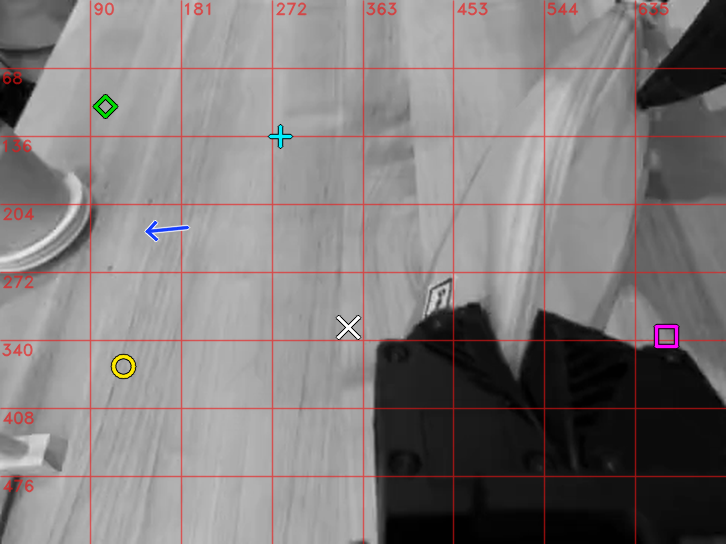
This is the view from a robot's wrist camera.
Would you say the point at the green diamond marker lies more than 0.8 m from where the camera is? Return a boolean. False
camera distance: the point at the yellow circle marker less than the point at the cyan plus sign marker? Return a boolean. True
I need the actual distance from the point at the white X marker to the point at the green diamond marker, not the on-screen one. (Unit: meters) 0.293 m.
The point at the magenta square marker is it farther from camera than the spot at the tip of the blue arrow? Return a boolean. False
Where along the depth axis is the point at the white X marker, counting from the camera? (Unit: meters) 0.289 m.
